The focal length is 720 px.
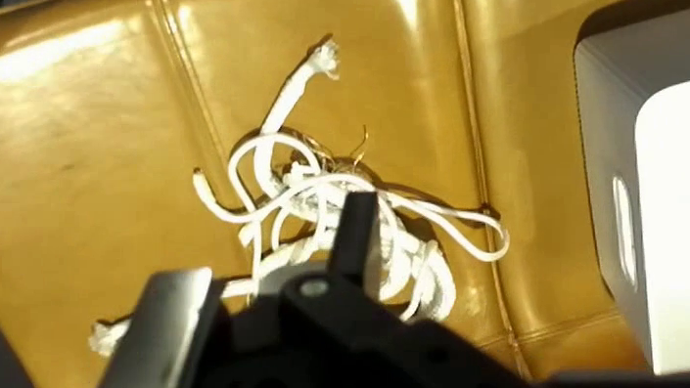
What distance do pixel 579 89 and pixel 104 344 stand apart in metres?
0.467

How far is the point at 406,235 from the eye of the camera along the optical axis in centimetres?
64.1

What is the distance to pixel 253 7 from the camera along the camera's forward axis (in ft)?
1.852

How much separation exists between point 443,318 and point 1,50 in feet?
1.404

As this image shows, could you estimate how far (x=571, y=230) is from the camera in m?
0.666

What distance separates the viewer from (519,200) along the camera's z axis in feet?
2.113

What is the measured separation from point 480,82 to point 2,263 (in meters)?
0.413

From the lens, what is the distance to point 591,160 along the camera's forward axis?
2.023ft

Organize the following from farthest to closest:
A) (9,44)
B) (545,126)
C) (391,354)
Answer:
1. (545,126)
2. (9,44)
3. (391,354)

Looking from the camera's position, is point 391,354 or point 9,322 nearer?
point 391,354

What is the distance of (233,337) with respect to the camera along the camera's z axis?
0.119 metres

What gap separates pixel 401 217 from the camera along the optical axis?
2.114ft

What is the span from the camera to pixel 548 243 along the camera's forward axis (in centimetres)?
66.9

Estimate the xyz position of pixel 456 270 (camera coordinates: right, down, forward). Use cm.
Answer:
(10.5, 7.1, 67.0)

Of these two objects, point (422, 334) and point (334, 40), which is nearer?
point (422, 334)

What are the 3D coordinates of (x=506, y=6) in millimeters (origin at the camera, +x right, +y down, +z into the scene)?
(133, -156, 576)

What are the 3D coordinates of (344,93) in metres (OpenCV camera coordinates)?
(0.000, -0.083, 0.594)

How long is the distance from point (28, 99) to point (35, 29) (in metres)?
0.052

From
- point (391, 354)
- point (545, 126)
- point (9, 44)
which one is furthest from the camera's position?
point (545, 126)

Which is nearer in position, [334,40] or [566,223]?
[334,40]

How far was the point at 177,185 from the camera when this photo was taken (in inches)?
24.29

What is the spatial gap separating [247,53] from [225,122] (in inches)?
2.38

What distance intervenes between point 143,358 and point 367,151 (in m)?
0.517
